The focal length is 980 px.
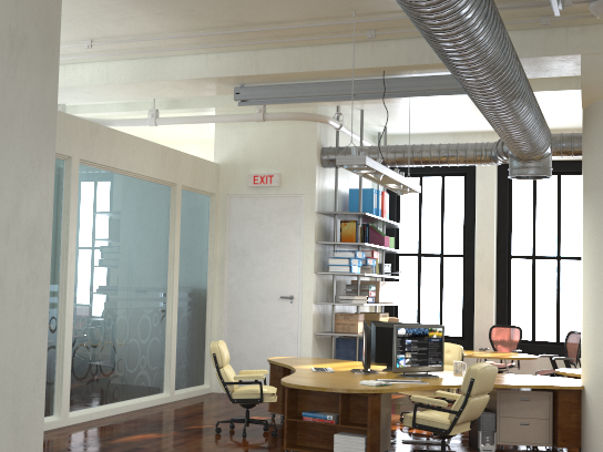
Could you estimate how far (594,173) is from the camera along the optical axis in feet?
35.7

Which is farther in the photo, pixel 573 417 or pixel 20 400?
pixel 573 417

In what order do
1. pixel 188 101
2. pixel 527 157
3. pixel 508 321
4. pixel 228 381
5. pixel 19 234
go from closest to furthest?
pixel 19 234, pixel 228 381, pixel 527 157, pixel 188 101, pixel 508 321

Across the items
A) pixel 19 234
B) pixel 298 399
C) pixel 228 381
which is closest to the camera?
pixel 19 234

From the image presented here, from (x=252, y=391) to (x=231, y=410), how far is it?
2.34 metres

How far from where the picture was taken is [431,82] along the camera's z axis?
455 inches

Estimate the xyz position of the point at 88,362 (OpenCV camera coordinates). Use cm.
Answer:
(-251, 162, 1141)

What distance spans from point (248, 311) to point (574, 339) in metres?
4.75

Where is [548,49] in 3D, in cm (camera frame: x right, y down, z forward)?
(251, -184, 1077)

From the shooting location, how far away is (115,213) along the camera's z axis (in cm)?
1206

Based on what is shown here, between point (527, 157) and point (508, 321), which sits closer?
point (527, 157)

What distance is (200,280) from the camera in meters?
14.7

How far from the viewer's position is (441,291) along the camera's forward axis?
18.2 meters

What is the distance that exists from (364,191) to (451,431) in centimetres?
722

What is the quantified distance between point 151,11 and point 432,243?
14872mm

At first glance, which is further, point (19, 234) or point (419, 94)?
point (419, 94)

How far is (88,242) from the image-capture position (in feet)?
37.4

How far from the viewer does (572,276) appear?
2399cm

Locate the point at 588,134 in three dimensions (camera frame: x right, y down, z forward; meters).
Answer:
(2.95, -0.97, 10.98)

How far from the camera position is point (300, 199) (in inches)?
584

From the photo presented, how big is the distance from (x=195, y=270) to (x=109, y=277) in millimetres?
2741

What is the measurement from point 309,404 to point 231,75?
4144 mm

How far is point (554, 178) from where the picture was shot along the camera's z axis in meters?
24.1
